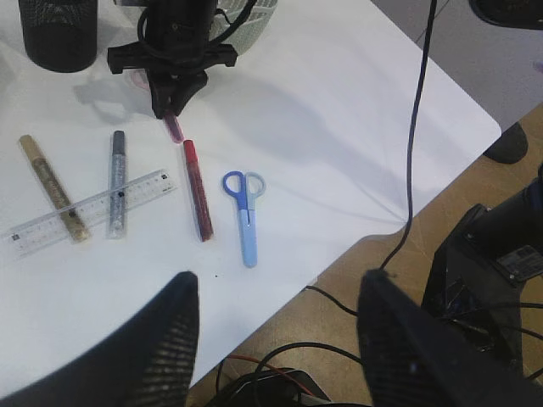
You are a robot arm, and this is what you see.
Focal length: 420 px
The actual distance between the surface at (333, 359) and the surface at (38, 185) is close to 108.4 centimeters.
The surface at (333, 359) sits 127.2 centimeters from the camera.
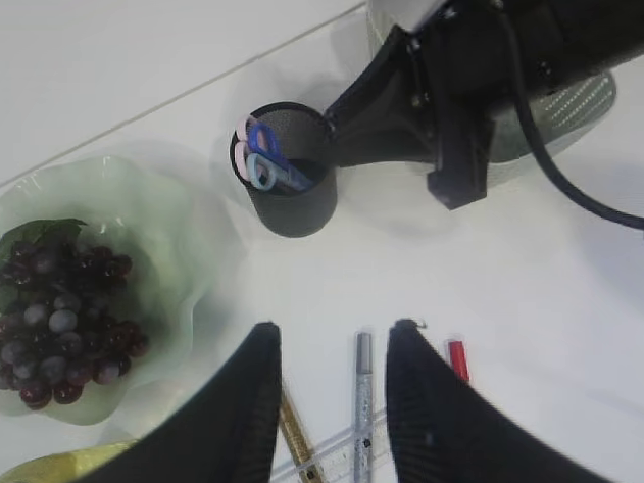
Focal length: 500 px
The actual distance between the surface at (112, 279) and the surface at (472, 250) is close to 32.2 centimeters.
The surface at (183, 391) sits 44.2 centimeters from the camera.
